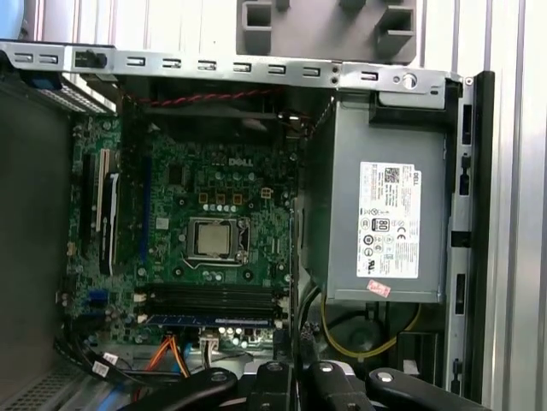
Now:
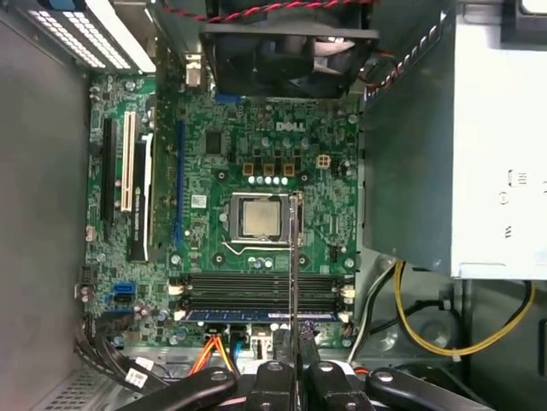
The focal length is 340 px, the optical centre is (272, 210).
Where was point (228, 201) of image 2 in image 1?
[186, 224]
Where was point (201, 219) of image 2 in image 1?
[164, 238]
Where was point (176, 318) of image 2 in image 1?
[139, 321]
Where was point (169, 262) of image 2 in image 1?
[136, 274]
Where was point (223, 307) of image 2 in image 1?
[180, 313]
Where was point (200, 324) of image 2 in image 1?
[160, 326]
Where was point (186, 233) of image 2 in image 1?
[150, 250]
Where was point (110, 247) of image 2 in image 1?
[87, 260]
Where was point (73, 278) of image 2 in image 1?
[54, 286]
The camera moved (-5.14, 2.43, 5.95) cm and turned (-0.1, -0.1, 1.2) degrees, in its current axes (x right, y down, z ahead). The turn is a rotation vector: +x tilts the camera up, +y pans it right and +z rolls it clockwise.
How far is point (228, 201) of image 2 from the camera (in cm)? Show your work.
Match in image 1: (186, 224)
Lens distortion: small
Without the rotation = (186, 224) rotated by (0.1, 0.1, -1.2) degrees = (187, 225)
Disparity in x = 187 - 228 = -41 px
Pixels from centre = 187 - 272 = -85 px
Depth = (focal length * move right - pixels from centre * move ahead) / disparity = (340 * (-5.14) - (-85) * 5.95) / (-41) = (-1747.6 - (-505.75)) / (-41) = -1241.85 / (-41) = 30.3 cm
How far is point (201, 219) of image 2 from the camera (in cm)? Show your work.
Match in image 1: (164, 238)
Lens distortion: small
Without the rotation = (164, 238) rotated by (0.1, 0.1, -1.2) degrees = (165, 240)
Disparity in x = 165 - 201 = -36 px
Pixels from centre = 165 - 272 = -107 px
Depth = (focal length * move right - pixels from centre * move ahead) / disparity = (340 * (-5.14) - (-107) * 5.95) / (-36) = (-1747.6 - (-636.65)) / (-36) = -1110.95 / (-36) = 30.9 cm
